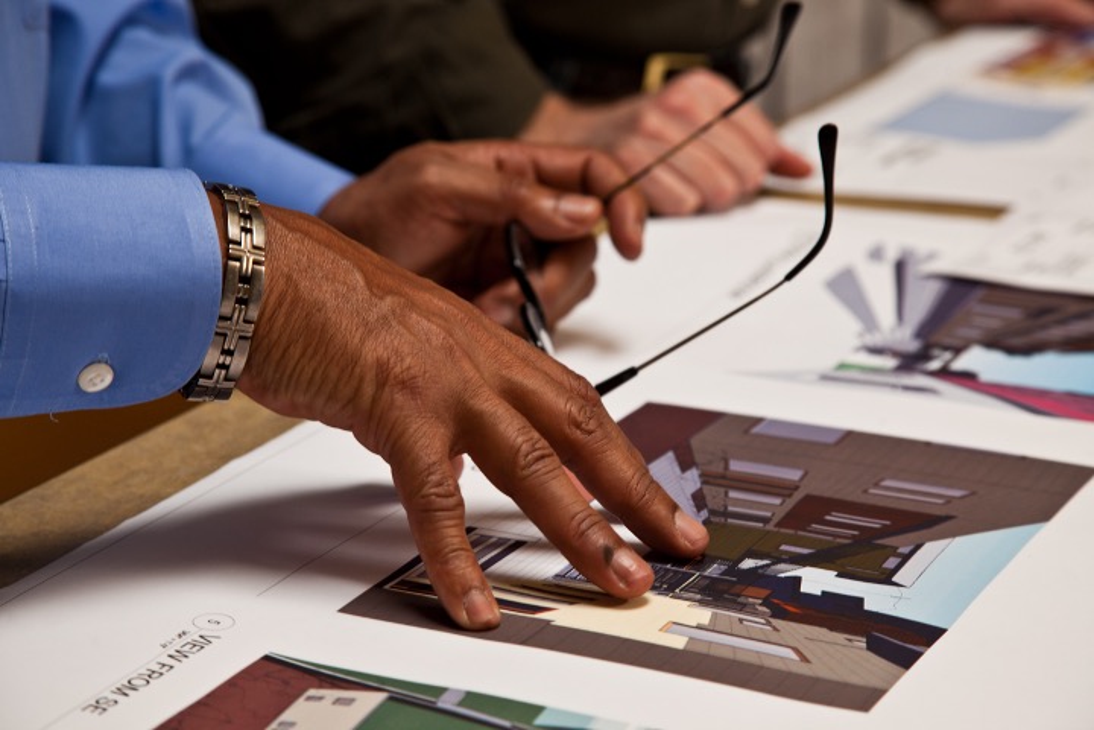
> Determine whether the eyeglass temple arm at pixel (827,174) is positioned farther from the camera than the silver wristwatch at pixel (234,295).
Yes
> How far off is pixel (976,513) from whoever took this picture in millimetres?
The distance from the camera to pixel (976,513) is 706 millimeters.
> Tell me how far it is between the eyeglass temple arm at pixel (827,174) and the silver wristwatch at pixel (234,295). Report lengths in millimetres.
As the crow flies, the eyeglass temple arm at pixel (827,174) to the silver wristwatch at pixel (234,295) is 223 millimeters.
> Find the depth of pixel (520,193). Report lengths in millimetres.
The z-distance from the camera to pixel (520,193) is 863 millimeters.
